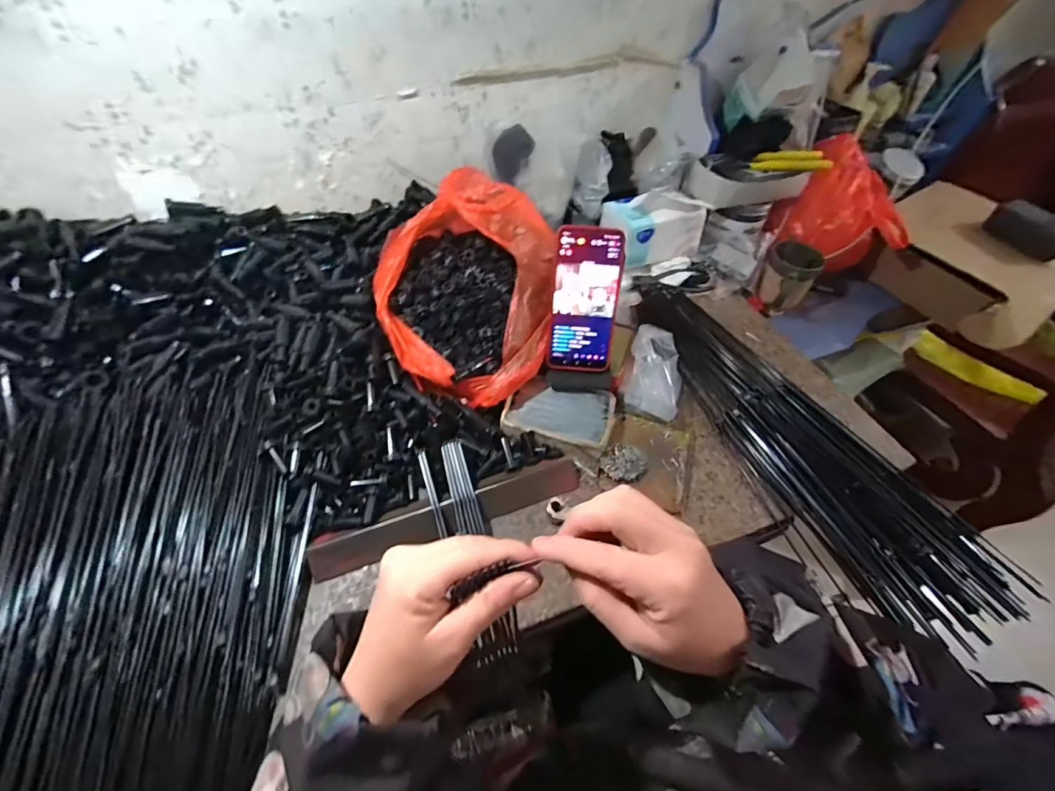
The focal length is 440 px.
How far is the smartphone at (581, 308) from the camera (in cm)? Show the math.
Opposite edges: (593, 226), (580, 372)
True size across the view ≈ 17.1 cm
Apparent size = √((593 − 580)² + (372 − 226)²) = 147 px
Distance = focal length × true size ÷ apparent size = 440 × 17.1 ÷ 147 = 51.2 cm
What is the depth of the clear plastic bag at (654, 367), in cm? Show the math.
Opposite edges: (650, 324), (650, 418)
True size across the view ≈ 12.3 cm
Apparent size = 418 − 324 = 94 px
Distance = focal length × true size ÷ apparent size = 440 × 12.3 ÷ 94 = 57.6 cm
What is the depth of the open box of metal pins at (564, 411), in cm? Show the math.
Opposite edges: (508, 402), (613, 425)
True size across the view ≈ 13.2 cm
Apparent size = √((613 − 508)² + (425 − 402)²) = 107 px
Distance = focal length × true size ÷ apparent size = 440 × 13.2 ÷ 107 = 54.3 cm
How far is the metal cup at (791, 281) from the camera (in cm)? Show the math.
Opposite edges: (814, 248), (768, 314)
True size across the view ≈ 13.6 cm
Apparent size = √((814 − 768)² + (314 − 248)²) = 80 px
Distance = focal length × true size ÷ apparent size = 440 × 13.6 ÷ 80 = 74.8 cm
